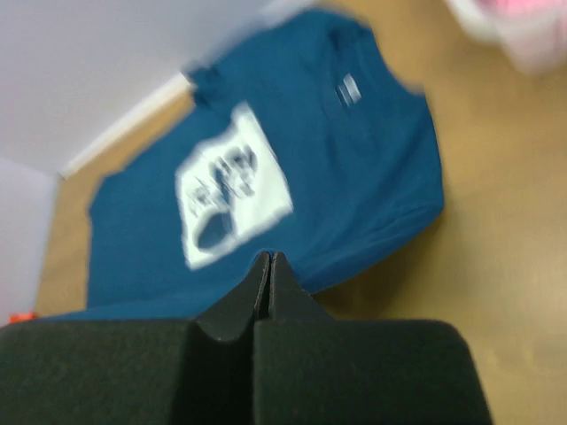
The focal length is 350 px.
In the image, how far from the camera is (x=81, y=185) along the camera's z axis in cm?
78.5

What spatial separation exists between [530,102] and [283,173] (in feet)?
0.832

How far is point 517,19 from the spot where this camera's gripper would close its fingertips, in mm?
219

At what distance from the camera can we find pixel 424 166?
32.5 cm

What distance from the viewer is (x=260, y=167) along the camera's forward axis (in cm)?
45.4

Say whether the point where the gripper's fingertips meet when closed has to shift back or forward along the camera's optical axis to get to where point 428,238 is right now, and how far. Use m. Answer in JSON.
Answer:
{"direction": "forward", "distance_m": 0.156}

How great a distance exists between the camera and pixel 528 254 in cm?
25.9

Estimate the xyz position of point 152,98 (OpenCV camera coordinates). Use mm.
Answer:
(-265, -231, 689)

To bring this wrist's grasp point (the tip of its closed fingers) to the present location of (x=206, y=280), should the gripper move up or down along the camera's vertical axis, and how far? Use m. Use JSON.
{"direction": "down", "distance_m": 0.065}

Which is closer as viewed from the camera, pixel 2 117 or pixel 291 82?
pixel 291 82

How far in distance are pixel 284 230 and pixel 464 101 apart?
0.734ft

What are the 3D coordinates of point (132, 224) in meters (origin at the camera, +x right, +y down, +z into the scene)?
(-0.265, 0.018, 0.599)

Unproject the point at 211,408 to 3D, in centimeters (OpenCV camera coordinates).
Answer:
(-1.0, 2.7, 4.8)

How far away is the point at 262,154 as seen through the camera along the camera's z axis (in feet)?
1.508

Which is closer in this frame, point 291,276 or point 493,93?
point 291,276

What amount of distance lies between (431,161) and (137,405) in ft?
1.100

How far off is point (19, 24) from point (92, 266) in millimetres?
408

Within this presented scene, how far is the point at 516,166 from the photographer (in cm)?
28.2

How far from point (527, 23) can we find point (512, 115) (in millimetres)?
87

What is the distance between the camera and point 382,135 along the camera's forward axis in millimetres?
362

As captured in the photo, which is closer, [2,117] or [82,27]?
[82,27]

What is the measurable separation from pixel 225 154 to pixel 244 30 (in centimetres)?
23.3

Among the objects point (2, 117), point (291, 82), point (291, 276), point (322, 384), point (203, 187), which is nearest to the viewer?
point (322, 384)

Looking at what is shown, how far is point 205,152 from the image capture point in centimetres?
53.6

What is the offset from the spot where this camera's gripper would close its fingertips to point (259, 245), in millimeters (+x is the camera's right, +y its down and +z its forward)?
(-26, 18, 265)

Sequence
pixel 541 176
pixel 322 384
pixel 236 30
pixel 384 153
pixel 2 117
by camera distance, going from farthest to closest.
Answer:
pixel 2 117, pixel 236 30, pixel 384 153, pixel 541 176, pixel 322 384

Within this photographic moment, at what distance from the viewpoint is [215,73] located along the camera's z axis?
0.565 m
